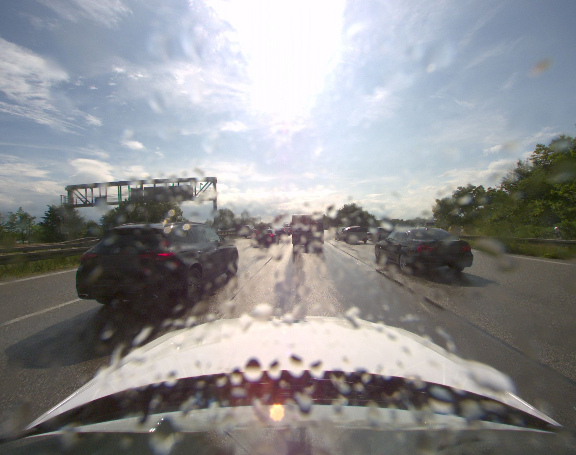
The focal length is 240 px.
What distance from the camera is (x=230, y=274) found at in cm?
722

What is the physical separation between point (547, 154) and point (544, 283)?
16013mm

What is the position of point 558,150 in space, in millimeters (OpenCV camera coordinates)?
(17084, -4800, 15563)

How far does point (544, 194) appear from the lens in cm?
1655

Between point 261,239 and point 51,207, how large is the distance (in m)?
46.9

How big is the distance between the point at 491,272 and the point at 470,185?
27.2 meters

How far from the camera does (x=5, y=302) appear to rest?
16.1 feet

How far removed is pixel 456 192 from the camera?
30.1 metres

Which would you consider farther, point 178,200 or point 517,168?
point 178,200

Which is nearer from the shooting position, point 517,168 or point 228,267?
point 228,267

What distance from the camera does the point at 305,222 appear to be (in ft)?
52.5

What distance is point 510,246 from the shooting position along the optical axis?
13.4m

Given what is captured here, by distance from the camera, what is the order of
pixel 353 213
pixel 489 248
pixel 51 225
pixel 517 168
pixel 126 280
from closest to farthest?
1. pixel 126 280
2. pixel 489 248
3. pixel 517 168
4. pixel 51 225
5. pixel 353 213

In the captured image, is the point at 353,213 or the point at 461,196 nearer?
the point at 461,196

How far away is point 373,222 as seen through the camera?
75.2m

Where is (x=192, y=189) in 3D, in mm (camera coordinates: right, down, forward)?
(-12262, -4839, 30268)

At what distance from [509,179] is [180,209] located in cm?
5995

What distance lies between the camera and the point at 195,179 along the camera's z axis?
3044cm

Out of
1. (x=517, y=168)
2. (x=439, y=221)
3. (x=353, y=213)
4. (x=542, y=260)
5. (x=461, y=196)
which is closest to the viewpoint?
(x=542, y=260)

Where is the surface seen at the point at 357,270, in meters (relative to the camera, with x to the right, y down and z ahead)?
(2.32, 1.45, 8.18)

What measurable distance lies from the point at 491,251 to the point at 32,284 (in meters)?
20.1

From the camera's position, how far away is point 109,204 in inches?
1219

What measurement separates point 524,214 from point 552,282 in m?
17.2
